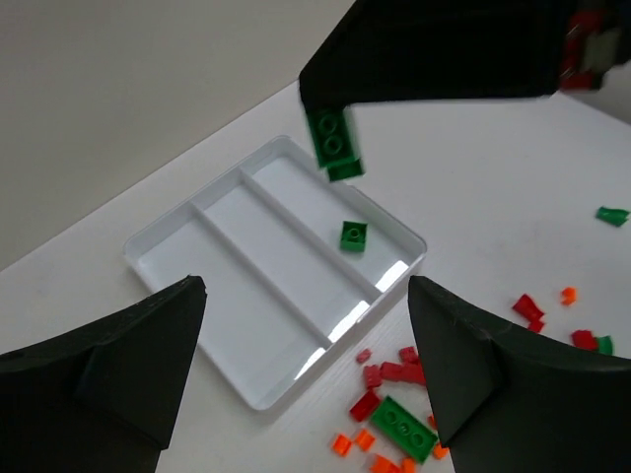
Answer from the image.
Looking at this photo, what's the depth of the surface at (409, 213) in millimetres? Use a full sentence.
Answer:
The surface at (409, 213) is at a depth of 532mm.
Range to the surface at (518, 154) in millimetres? Use a full sentence.
Answer:
The surface at (518, 154) sits 587mm from the camera.
How far is the surface at (372, 233) from me, looking through this camera in millimetres? Use a full sentence.
Answer:
The depth of the surface at (372, 233) is 507mm.
At what distance from the camera does the surface at (299, 266) appear in millimetres? Use a full sentence.
Answer:
The depth of the surface at (299, 266) is 483mm.
Please identify which of the surface at (411, 372) and the surface at (250, 191) is nearest the camera. Use a full sentence.
Answer:
In this photo, of the surface at (411, 372) and the surface at (250, 191), the one closer to the camera is the surface at (411, 372).
does the camera sit more than 900mm from the surface at (137, 264)
Reply YES or NO.
Answer:
NO.
How far apart are the surface at (409, 213) and the surface at (137, 264) in real space, point to point in millimetres? Use a full sentence.
Answer:
Measured point to point, the surface at (409, 213) and the surface at (137, 264) are 360mm apart.
